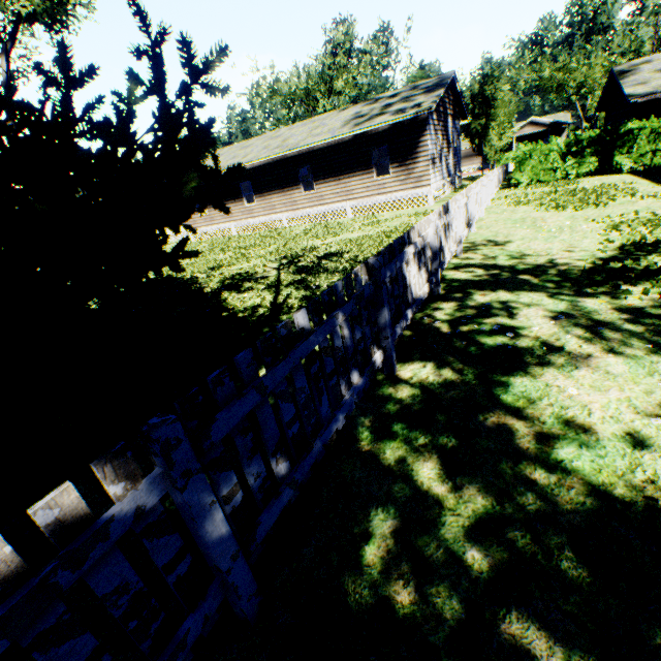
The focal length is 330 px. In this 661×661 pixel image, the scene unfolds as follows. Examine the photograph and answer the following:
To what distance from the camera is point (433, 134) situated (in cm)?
1780

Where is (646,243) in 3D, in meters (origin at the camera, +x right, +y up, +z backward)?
(5.91, 1.64, -6.20)

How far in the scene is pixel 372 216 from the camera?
19.0 metres

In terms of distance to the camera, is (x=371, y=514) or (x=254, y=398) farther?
(x=371, y=514)

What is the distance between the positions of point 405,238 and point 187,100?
10.1 feet

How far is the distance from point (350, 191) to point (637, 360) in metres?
18.8

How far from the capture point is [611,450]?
250cm

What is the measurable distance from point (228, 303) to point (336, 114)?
19.7 m

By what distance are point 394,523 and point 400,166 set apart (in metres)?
19.1

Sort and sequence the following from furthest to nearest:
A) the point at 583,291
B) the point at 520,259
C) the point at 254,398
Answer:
the point at 520,259, the point at 583,291, the point at 254,398

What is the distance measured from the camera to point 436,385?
3641 millimetres

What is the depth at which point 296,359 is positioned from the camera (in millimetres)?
2305

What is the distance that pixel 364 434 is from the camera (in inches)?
125

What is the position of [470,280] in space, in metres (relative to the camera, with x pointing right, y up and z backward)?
(2.71, 0.97, -6.41)

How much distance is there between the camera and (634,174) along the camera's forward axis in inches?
557

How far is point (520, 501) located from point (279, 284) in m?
7.66

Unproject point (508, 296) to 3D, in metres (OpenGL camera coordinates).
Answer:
(2.90, 0.55, -5.37)

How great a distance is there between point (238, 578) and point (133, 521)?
80 centimetres

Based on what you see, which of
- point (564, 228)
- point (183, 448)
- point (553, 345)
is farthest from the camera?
point (564, 228)

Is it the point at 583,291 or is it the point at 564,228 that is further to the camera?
the point at 564,228

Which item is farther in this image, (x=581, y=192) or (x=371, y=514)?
(x=581, y=192)

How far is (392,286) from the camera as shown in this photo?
13.6 ft

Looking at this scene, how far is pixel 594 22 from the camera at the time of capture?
238ft
